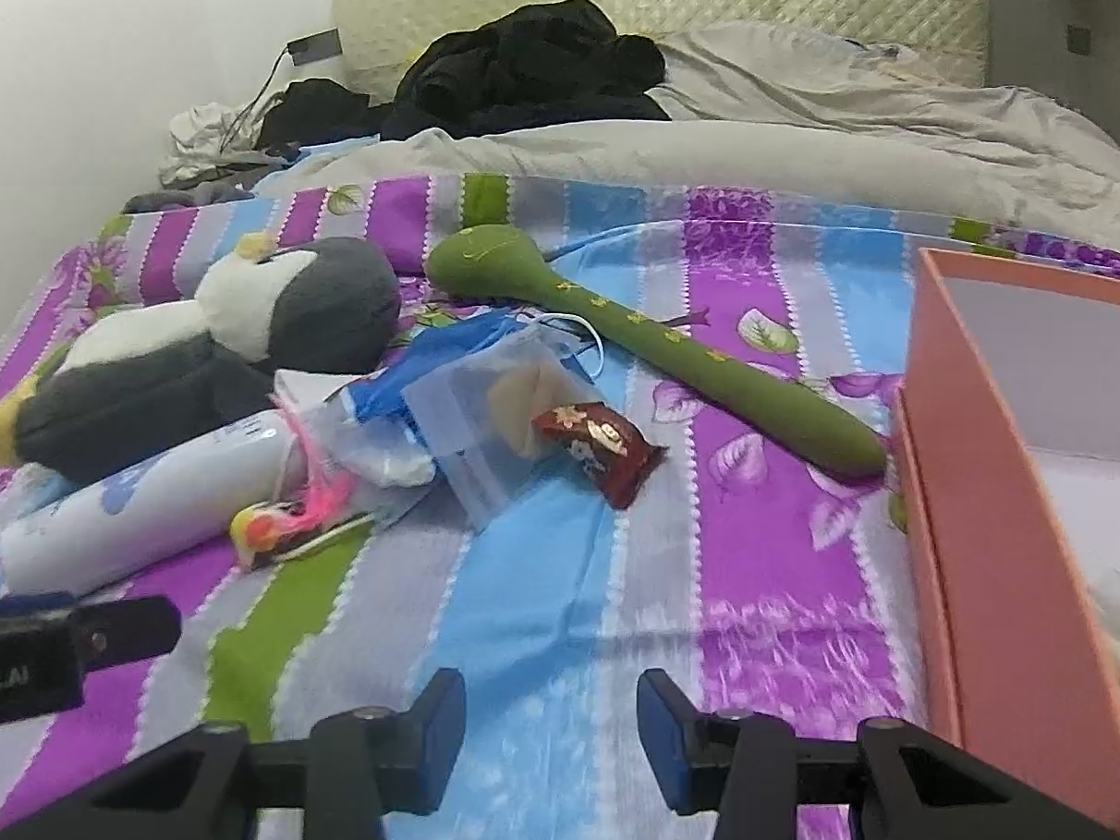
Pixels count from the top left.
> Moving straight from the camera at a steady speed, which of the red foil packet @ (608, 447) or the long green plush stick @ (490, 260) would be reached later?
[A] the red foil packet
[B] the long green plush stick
B
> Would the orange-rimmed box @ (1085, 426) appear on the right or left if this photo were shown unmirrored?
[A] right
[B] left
A
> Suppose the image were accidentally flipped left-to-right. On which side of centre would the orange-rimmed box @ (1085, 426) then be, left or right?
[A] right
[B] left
B
